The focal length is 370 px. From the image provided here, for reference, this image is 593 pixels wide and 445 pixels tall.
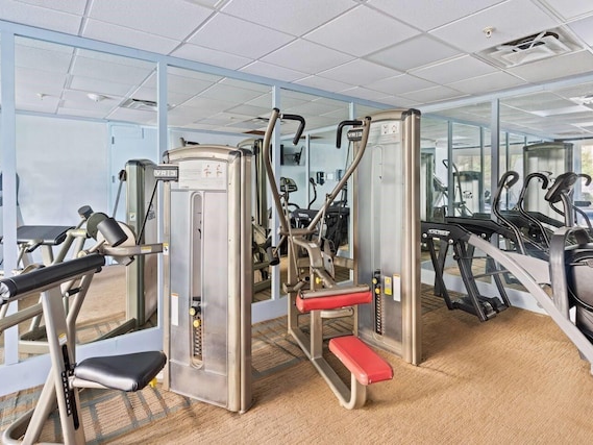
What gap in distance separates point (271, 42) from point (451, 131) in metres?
3.86

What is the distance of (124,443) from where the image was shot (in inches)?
83.0

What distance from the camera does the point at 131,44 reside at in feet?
9.97

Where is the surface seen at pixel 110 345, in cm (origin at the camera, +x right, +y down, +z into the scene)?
(-153, 102, 311)

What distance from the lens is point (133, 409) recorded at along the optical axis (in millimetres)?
2436

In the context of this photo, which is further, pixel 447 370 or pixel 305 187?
pixel 305 187

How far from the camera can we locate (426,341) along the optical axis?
3.45 m

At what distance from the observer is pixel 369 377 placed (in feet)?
6.64

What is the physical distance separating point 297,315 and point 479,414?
1821 millimetres

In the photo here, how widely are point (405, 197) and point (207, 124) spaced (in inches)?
181

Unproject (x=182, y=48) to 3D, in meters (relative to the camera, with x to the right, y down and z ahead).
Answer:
(-0.95, -1.46, 3.13)

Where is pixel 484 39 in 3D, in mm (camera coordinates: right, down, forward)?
(1495, -1461, 2887)

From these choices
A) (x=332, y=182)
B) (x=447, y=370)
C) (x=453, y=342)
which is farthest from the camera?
(x=332, y=182)

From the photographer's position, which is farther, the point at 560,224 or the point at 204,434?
the point at 560,224

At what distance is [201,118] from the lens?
6.01 metres

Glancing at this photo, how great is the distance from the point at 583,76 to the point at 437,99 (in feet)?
5.21

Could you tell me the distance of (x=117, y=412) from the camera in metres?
2.41

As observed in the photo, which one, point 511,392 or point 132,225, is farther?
point 132,225

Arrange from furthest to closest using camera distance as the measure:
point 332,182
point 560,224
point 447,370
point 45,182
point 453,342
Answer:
point 332,182 > point 45,182 > point 560,224 > point 453,342 > point 447,370

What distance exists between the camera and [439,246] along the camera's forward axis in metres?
4.48

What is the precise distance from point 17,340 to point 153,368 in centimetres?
185

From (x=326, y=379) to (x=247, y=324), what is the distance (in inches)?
30.3

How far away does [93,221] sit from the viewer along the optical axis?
199 cm
